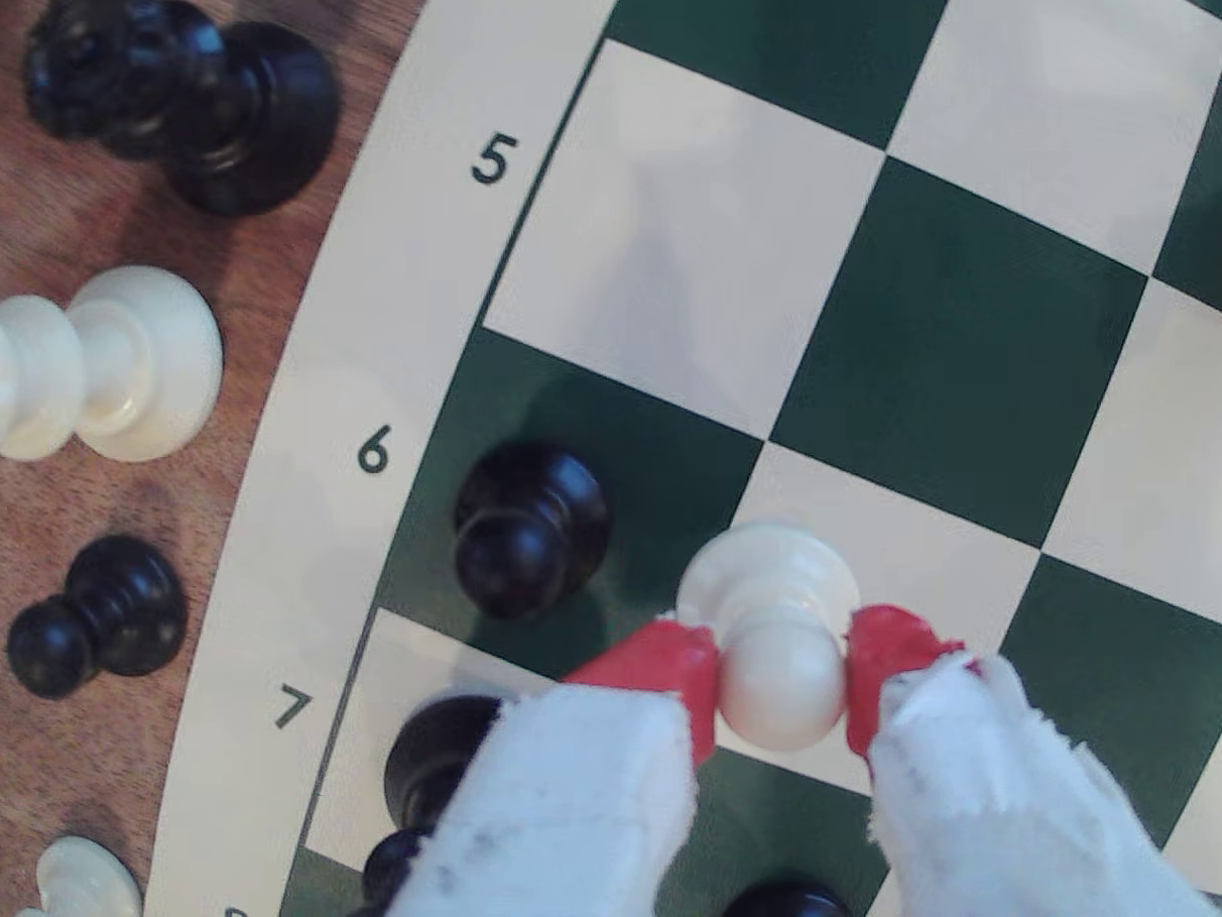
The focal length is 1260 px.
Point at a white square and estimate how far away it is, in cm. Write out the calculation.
Position in the image: (701, 196)
Endpoints: (625, 382), (744, 94)
Apparent size = √((744 - 625)² + (382 - 94)²) = 312 px
Real size ≈ 3.7 cm
Depth = focal length · real size / apparent size = 1260 · 3.7 / 312 = 14.9 cm
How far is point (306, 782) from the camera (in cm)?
14.9
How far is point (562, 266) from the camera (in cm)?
14.6
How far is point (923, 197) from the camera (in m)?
0.147
